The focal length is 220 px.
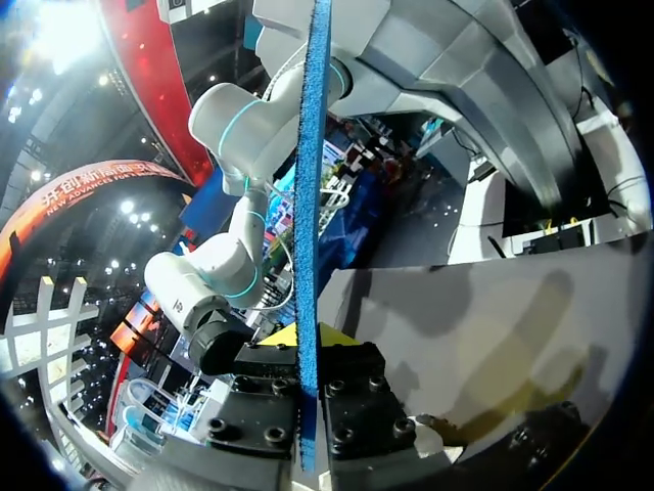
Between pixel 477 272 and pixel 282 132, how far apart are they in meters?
0.392

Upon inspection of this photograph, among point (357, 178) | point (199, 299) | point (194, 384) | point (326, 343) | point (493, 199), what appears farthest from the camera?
point (194, 384)

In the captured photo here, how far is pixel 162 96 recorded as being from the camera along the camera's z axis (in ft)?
8.027

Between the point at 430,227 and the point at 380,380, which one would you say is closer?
the point at 380,380

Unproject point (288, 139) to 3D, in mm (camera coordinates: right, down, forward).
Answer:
(-50, -169, 317)

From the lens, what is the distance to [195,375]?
426.6 centimetres

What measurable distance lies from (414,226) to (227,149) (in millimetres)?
2156

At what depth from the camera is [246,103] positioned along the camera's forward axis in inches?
10.60

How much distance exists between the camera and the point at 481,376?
0.586 feet

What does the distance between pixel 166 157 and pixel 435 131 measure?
5557mm

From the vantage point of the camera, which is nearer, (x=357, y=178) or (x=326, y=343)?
(x=326, y=343)

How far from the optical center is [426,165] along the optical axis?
2662 millimetres

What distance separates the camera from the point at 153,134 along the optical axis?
339.0cm

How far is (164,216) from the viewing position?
4813 millimetres

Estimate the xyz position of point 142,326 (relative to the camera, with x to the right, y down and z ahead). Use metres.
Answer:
(-5.188, 2.400, 4.408)

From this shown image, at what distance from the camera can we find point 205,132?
10.79 inches

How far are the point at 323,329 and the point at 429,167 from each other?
10.072ft

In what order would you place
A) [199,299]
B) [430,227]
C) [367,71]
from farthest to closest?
[430,227]
[367,71]
[199,299]

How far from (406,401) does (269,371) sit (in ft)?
1.030

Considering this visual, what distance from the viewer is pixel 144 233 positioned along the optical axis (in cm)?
440.8

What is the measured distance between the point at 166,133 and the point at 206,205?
9.629 feet

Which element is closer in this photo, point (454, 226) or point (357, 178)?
point (454, 226)

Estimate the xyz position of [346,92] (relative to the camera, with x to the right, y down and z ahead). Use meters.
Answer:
(0.060, -0.332, 0.385)
